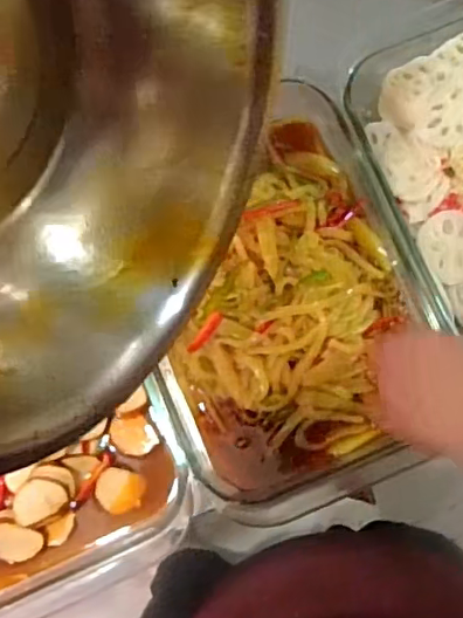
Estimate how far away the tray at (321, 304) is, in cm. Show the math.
Edge pixels: (288, 77), (288, 522)
Real size ~ 39.2 cm
Size in pixels = 522 - 77 = 445 px
Focal length ~ 660 px
Distance from the camera = focal length * real size / size in pixels = 660 * 39.2 / 445 = 58.1 cm
